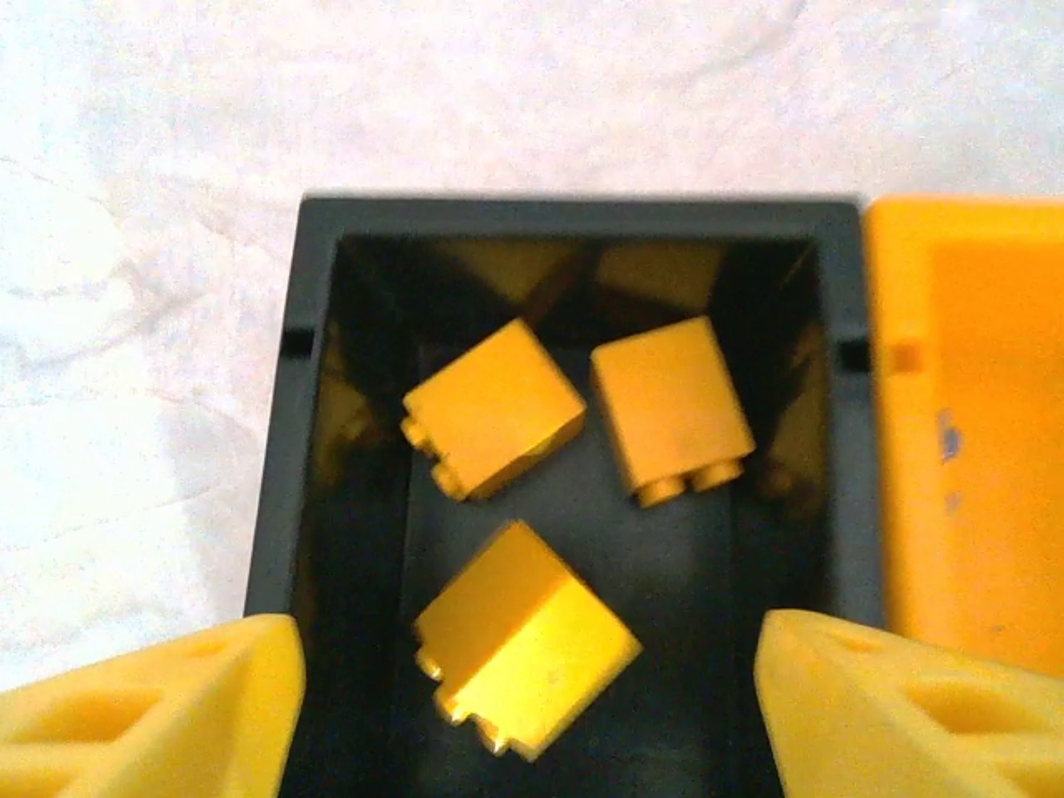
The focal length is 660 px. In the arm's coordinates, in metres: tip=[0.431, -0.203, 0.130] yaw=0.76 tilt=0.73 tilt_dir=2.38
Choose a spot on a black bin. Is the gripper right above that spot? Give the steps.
Black bin: at (564, 220)
Going straight down, the gripper lands at: (535, 624)
Offset right in the picture ≈ 0.007 m
Offset up in the picture ≈ 0.083 m
Picture right, in the arm's axes = (cos(yaw), sin(yaw)) = (cos(0.76), sin(0.76)) = (0.725, 0.689)
Picture up, in the arm's axes = (-sin(yaw), cos(yaw)) = (-0.689, 0.725)
Move = offset right × picture right + offset up × picture up = 0.007 × (0.725, 0.689) + 0.083 × (-0.689, 0.725) = (-0.052, 0.065) m
New position = tip + move = (0.431, -0.203) + (-0.052, 0.065) = (0.379, -0.138) m
Length of the move = √((-0.052)² + 0.065²) = 0.083 m
Lined up (within 0.02 m)? 0.083 ≥ 0.02, so no
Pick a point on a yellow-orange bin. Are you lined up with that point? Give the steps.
Yellow-orange bin: at (971, 433)
Going straight down, the gripper lands at: (535, 624)
Offset right in the picture ≈ 0.129 m
Offset up in the picture ≈ 0.051 m
Picture right, in the arm's axes = (cos(yaw), sin(yaw)) = (cos(0.76), sin(0.76)) = (0.725, 0.689)
Picture up, in the arm's axes = (-sin(yaw), cos(yaw)) = (-0.689, 0.725)
Move = offset right × picture right + offset up × picture up = 0.129 × (0.725, 0.689) + 0.051 × (-0.689, 0.725) = (0.058, 0.126) m
New position = tip + move = (0.431, -0.203) + (0.058, 0.126) = (0.489, -0.077) m
Length of the move = √(0.058² + 0.126²) = 0.139 m
Lined up (within 0.02 m)? 0.139 ≥ 0.02, so no
